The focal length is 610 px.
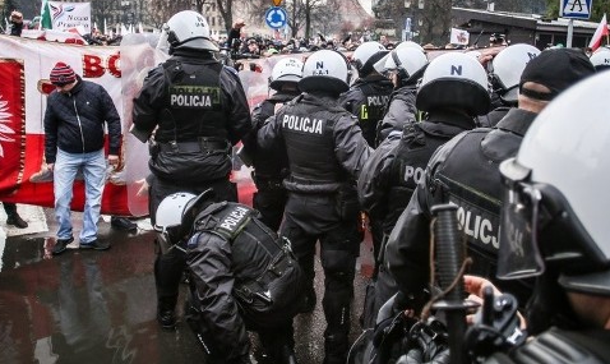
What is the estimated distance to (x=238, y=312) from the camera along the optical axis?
3.40 metres

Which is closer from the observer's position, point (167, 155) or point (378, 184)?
point (378, 184)

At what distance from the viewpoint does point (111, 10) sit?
65.9m

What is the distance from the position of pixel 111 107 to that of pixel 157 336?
264cm

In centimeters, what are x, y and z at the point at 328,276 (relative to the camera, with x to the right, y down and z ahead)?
(16, 65, 423)

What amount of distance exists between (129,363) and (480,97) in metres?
2.83

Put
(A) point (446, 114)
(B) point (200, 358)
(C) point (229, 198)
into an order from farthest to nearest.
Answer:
(C) point (229, 198)
(B) point (200, 358)
(A) point (446, 114)

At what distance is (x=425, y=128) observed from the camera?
3166 millimetres

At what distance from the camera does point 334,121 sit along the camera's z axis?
416 cm

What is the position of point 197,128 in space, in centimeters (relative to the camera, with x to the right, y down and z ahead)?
(-85, -42, 477)

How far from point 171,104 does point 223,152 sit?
575 millimetres

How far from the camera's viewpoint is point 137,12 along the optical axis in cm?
7233

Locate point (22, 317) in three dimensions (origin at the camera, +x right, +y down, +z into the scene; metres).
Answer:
(-2.23, 1.07, 4.74)

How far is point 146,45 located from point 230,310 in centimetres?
423

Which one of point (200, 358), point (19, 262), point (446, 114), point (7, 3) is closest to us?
point (446, 114)

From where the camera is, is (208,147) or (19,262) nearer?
(208,147)

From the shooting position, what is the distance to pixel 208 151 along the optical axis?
15.6 feet

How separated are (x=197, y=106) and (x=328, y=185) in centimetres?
126

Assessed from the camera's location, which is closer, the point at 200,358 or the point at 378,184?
the point at 378,184

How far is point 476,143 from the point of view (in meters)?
2.13

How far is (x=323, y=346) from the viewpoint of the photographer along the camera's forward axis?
175 inches

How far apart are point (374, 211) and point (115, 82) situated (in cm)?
448

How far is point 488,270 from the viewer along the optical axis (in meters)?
2.09
